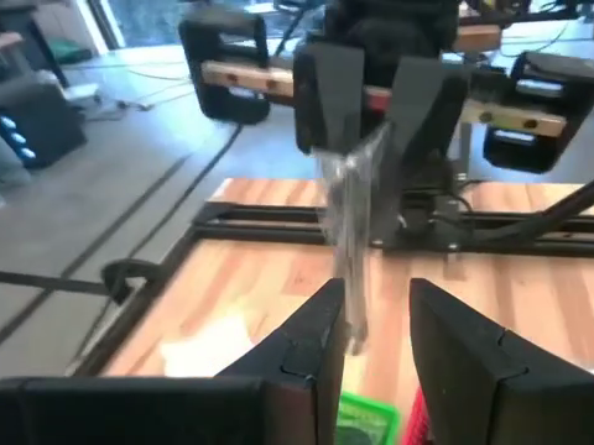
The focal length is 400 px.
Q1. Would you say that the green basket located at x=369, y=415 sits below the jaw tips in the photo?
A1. Yes.

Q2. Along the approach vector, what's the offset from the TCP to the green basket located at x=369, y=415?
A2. 7.3 inches.

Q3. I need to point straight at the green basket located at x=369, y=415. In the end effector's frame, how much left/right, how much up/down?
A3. Right 0.4 inches, then down 9.1 inches.

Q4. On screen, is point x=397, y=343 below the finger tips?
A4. Yes.

